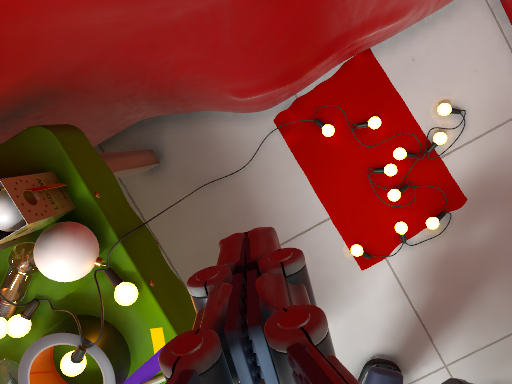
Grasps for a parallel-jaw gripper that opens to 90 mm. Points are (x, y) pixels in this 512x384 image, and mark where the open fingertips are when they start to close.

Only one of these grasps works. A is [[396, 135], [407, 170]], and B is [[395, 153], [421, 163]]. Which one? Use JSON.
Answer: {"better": "A", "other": "finger_hits_object"}

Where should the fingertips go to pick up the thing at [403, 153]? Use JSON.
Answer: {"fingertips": [[406, 172], [411, 144]]}

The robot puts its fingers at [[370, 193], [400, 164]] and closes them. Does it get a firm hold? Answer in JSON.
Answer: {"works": true}

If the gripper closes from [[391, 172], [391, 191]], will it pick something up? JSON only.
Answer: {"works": false, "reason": "too_narrow"}

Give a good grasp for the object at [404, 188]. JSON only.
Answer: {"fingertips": [[379, 162], [399, 201]]}

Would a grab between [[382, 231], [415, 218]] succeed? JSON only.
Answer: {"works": true}

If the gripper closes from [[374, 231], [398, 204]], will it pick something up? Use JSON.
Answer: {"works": false, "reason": "misses"}

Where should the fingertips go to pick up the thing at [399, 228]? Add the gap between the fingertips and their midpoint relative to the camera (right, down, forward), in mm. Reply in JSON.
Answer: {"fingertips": [[391, 233], [410, 226]], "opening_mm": 41, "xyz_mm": [295, 77, 861]}

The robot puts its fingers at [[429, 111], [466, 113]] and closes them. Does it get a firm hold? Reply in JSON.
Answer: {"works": true}

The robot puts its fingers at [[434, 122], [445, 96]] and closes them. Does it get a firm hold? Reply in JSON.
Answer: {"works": true}

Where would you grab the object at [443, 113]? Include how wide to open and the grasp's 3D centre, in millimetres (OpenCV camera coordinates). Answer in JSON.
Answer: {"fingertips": [[442, 120], [449, 101]], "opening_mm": 38, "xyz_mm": [372, -158, 828]}

